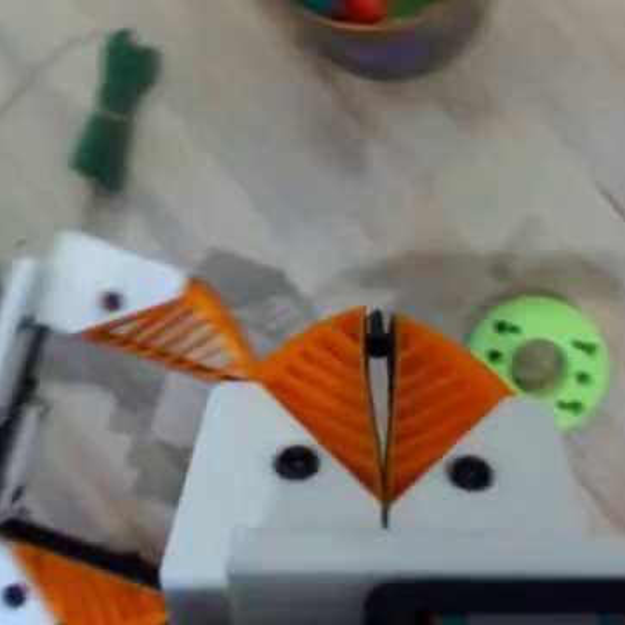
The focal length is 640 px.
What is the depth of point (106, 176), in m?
0.419
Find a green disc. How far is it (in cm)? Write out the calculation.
Pixel: (535, 332)
Endpoints: (494, 307), (603, 396)
Size in the image = sqrt((603 - 494)^2 + (396 - 307)^2) = 141 px
Real size ≈ 9.1 cm
Depth = focal length * real size / size in the image = 640 * 9.1 / 141 = 41.3 cm
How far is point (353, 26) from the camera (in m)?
0.315
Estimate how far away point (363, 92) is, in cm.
42.1
